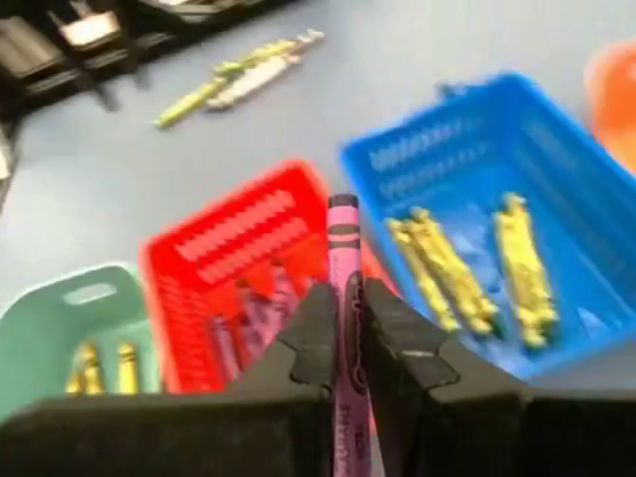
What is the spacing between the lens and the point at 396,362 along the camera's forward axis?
7.2 cm

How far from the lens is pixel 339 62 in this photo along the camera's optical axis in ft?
1.241

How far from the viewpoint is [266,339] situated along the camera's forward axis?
0.247 m

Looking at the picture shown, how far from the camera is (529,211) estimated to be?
0.831 feet

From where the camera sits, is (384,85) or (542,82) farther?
(384,85)

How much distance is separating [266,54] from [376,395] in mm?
383

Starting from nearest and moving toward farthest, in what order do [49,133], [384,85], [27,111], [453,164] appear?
[453,164]
[384,85]
[49,133]
[27,111]

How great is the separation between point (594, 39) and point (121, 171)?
0.391 m

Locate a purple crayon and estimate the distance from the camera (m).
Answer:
[343, 252], 0.097 m

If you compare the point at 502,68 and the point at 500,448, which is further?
the point at 502,68

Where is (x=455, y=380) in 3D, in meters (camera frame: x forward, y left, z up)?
(0.061, -0.019, -0.020)

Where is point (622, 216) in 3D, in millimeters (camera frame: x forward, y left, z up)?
(209, -146, 10)

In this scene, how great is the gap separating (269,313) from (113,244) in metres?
0.161

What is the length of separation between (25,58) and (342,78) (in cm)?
37.5

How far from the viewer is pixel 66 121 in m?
0.460

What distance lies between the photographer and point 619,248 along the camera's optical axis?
0.709 feet

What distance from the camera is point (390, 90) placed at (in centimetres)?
34.1

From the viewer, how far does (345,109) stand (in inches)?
13.56
